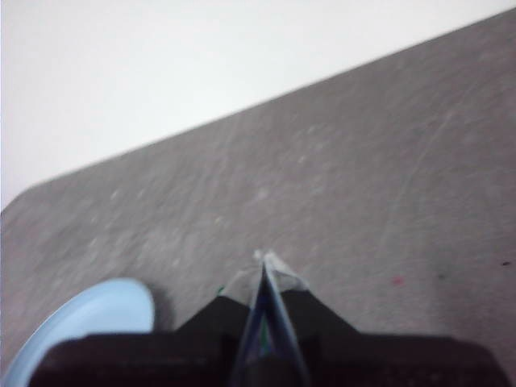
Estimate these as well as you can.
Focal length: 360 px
Q: How far left or right should I steer the arm to line up with the plate at pixel 89,323? Use a full sentence.
A: The lateral offset of the plate at pixel 89,323 from the gripper fingertips is 21.8 centimeters to the left.
Q: gripper pushed 12 centimeters where it points... still short of the plate at pixel 89,323?
A: yes
Q: How far above or below the gripper's pointing line is the plate at pixel 89,323 in the wrist camera image? Use a full sentence.
A: In the gripper's frame, the plate at pixel 89,323 sits relative to its pointing line, up or down, at 24.7 centimeters down.
